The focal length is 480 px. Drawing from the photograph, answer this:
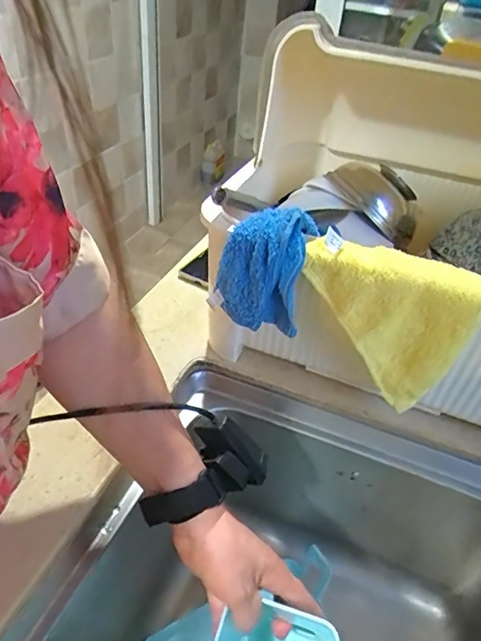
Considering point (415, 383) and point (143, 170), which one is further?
point (143, 170)

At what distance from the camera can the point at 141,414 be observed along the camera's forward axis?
1.167 ft

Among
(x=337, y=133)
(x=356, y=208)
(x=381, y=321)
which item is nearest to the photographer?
(x=381, y=321)

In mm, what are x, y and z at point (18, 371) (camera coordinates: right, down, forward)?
(-115, 26, 246)

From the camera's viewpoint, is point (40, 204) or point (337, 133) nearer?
point (40, 204)

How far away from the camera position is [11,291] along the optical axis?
267mm

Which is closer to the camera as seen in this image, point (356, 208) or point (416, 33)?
point (356, 208)

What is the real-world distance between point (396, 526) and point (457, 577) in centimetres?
8.3

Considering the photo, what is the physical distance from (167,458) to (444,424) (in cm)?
30.6

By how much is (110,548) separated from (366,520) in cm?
31.0

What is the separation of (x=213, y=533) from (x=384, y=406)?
23.8cm

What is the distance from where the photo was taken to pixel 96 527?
1.390 feet

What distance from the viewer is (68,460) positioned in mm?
439

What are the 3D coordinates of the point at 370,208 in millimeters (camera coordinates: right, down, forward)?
(148, -127, 544)

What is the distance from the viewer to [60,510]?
404mm

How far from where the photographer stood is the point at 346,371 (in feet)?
1.61

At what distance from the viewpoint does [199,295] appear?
644mm

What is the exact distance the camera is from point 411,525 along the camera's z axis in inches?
20.94

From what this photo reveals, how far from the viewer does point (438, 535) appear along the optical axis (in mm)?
520

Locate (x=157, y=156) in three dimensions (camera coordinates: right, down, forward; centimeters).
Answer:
(-42.1, -83.4, 242.3)

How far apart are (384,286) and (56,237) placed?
256 mm

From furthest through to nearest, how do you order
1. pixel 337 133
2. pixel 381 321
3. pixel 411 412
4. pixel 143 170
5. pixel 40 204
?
pixel 143 170, pixel 337 133, pixel 411 412, pixel 381 321, pixel 40 204

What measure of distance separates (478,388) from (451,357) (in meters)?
0.07
